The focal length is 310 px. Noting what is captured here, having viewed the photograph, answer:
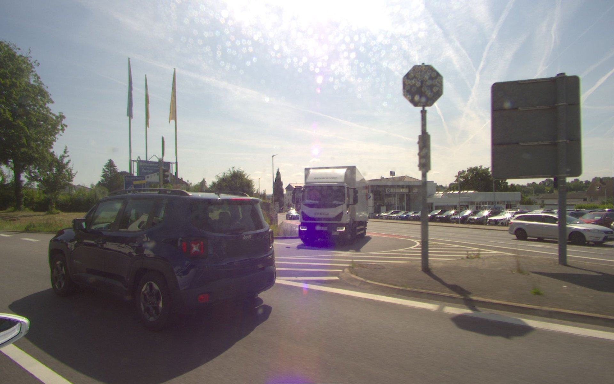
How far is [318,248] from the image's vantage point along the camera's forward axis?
41.4 feet

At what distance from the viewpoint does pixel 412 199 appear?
68456mm

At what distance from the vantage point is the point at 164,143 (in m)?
15.9

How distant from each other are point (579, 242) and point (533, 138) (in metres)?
9.94

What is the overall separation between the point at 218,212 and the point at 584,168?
1028 centimetres

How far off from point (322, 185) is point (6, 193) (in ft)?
169

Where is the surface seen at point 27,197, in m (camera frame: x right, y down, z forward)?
(-38.40, -0.03, 43.01)

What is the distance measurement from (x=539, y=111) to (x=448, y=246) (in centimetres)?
708

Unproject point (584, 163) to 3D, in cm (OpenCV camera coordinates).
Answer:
(776, -93, 880)

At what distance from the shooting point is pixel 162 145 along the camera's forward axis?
15.7m

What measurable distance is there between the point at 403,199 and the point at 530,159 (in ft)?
206

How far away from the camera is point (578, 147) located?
29.1 ft

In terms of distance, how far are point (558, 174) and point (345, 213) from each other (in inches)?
280

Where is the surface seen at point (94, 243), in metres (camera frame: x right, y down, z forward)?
(-3.02, 0.62, 4.45)

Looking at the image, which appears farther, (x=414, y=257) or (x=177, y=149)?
(x=177, y=149)

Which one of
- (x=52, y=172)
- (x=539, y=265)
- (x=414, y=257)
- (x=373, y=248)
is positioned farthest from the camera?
(x=52, y=172)

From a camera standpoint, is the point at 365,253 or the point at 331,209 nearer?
the point at 365,253

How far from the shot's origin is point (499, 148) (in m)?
9.39

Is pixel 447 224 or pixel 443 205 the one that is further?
pixel 443 205

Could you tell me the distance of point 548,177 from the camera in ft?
29.7

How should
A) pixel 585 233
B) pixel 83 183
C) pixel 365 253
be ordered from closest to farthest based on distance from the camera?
pixel 365 253 < pixel 585 233 < pixel 83 183

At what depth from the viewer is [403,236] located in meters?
21.1

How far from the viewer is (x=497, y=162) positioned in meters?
9.44
